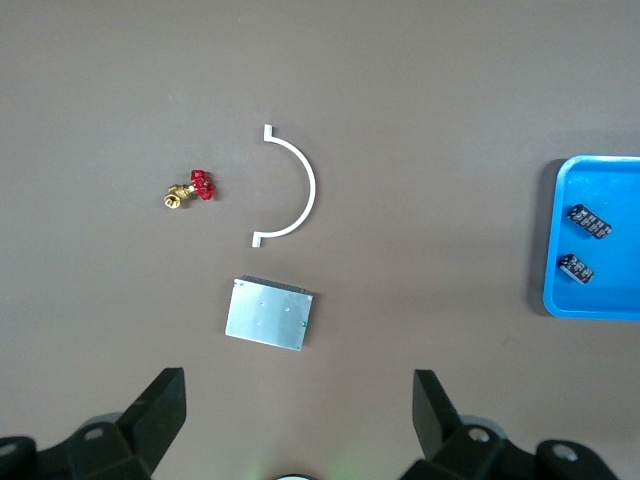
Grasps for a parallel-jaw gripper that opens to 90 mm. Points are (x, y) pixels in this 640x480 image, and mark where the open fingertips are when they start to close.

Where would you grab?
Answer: [[202, 207], [208, 161]]

